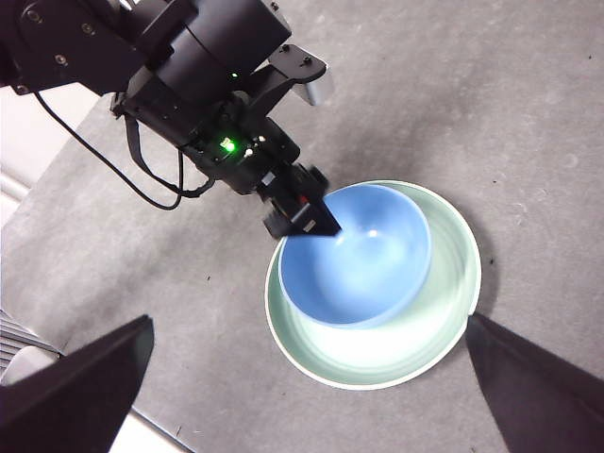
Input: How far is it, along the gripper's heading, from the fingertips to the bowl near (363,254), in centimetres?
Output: Still 26.9 centimetres.
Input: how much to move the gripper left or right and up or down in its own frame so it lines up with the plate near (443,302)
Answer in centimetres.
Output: It's 11.3 centimetres to the right and 12.0 centimetres down.
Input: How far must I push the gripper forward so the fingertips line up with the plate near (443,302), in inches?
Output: Around 8.2 inches forward.
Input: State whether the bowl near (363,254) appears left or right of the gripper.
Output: The bowl near (363,254)? right.
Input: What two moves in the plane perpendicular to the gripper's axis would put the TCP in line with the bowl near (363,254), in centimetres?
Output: To line the gripper up with the bowl near (363,254) in its own frame, it should move 5.2 centimetres to the right and 10.3 centimetres down.
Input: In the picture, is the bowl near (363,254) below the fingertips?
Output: No.
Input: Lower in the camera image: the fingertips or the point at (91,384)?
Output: The point at (91,384) is lower in the camera image.
